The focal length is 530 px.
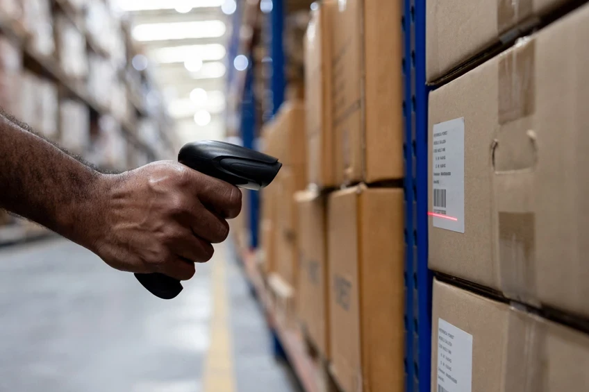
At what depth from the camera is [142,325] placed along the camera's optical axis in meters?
3.33

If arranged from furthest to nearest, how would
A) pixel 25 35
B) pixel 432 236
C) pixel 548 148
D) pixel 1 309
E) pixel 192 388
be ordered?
pixel 25 35 → pixel 1 309 → pixel 192 388 → pixel 432 236 → pixel 548 148

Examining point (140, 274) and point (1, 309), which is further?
point (1, 309)

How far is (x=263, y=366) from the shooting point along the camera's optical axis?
273cm

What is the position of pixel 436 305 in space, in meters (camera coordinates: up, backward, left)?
(-0.19, -0.91, -0.24)

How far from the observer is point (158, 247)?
920 millimetres

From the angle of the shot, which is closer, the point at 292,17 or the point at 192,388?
the point at 192,388

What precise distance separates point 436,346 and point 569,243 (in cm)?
46

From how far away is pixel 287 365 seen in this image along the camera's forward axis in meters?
2.74

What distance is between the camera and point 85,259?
6002mm

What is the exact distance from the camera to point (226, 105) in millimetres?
11988

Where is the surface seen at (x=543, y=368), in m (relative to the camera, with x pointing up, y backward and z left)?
(-0.18, -0.57, -0.27)

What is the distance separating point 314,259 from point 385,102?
78 centimetres

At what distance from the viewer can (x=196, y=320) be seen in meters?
3.62

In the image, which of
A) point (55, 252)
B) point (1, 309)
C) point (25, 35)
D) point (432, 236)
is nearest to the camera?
point (432, 236)

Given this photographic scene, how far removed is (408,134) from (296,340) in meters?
1.44

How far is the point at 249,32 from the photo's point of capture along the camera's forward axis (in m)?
4.57

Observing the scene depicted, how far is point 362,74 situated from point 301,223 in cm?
97

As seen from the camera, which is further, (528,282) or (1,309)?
(1,309)

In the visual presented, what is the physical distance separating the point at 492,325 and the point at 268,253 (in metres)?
2.56

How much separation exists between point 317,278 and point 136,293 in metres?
2.93

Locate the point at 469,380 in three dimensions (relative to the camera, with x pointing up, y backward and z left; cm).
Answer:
(-27, -77, -25)

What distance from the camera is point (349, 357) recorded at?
1.25 m
